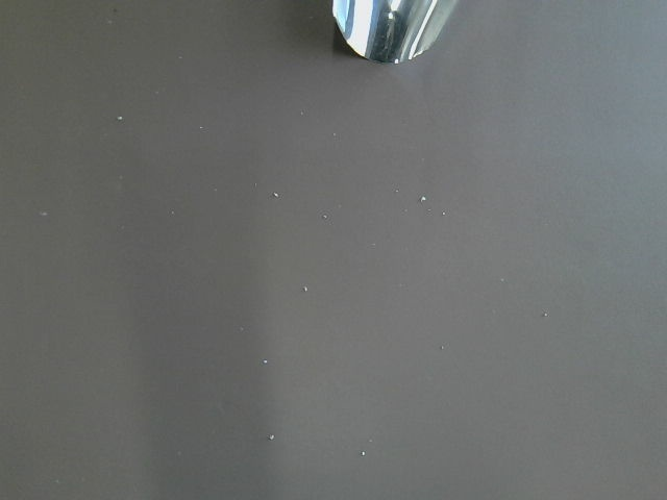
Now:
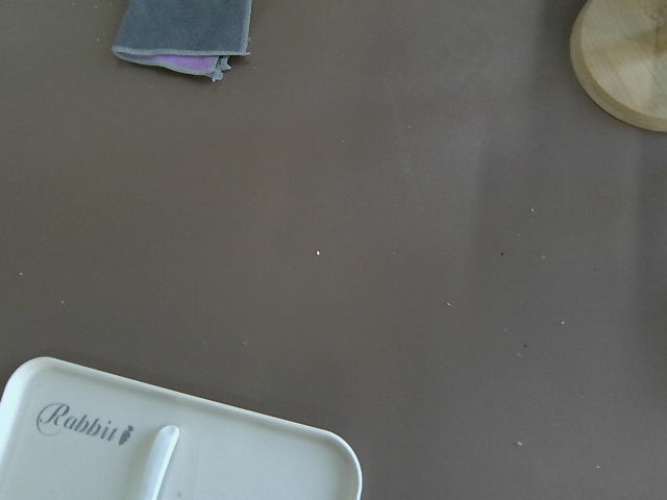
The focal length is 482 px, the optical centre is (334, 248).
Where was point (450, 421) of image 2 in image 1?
[48, 109]
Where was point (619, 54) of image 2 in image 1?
out of view
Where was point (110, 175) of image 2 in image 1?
out of view
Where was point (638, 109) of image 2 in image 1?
out of view
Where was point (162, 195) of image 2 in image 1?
out of view
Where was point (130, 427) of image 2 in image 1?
out of view
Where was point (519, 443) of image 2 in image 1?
[122, 119]
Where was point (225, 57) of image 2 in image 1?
out of view
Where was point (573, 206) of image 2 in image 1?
out of view
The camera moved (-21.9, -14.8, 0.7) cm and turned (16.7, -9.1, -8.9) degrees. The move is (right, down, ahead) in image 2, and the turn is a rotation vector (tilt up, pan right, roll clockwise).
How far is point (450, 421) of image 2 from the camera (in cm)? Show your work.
Same point in image 1: (48, 109)
Lens distortion: small
Without the rotation = (48, 109) rotated by (-16.7, 9.1, 8.9) degrees = (165, 226)
Shift in x = 165 - 450 = -285 px
Pixels from centre = 165 - 334 = -169 px
Depth = (focal length * move right - pixels from centre * move ahead) / shift = (482 * (-21.9) - (-169) * 0.7) / (-285) = (-10555.8 - (-118.3)) / (-285) = -10437.5 / (-285) = 36.6 cm
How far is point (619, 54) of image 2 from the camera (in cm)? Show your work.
Same point in image 1: out of view, so can't triangulate
Depth ~ 39.4 cm
